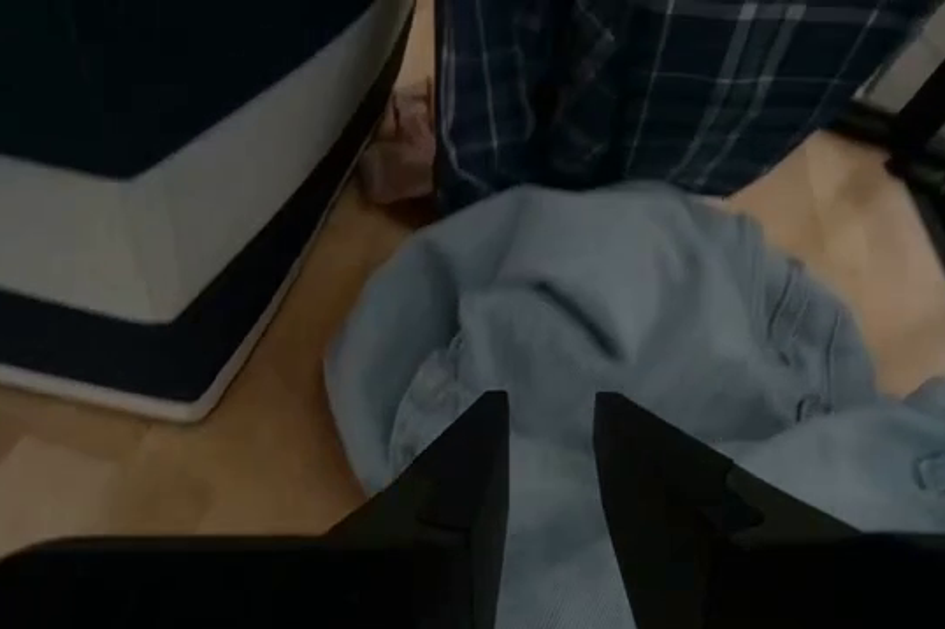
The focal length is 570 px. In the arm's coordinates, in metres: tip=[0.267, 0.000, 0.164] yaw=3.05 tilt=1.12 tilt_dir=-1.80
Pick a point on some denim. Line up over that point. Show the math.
Denim: at (550, 334)
Spot straight below the gripper: below the picture
Gap right in the picture ≈ 0.019 m
Gap up in the picture ≈ 0.066 m
Picture right, in the arm's axes = (cos(yaw), sin(yaw)) = (cos(3.05), sin(3.05)) = (-0.996, 0.091)
Picture up, in the arm's axes = (-sin(yaw), cos(yaw)) = (-0.091, -0.996)
Move = gap right × picture right + gap up × picture up = 0.019 × (-0.996, 0.091) + 0.066 × (-0.091, -0.996) = (-0.025, -0.064) m
Goal = tip + move = (0.267, 0.000) + (-0.025, -0.064) = (0.242, -0.064) m
Length of the move = √((-0.025)² + (-0.064)²) = 0.069 m
Already lined up (within 0.02 m)? 0.069 ≥ 0.02, so no
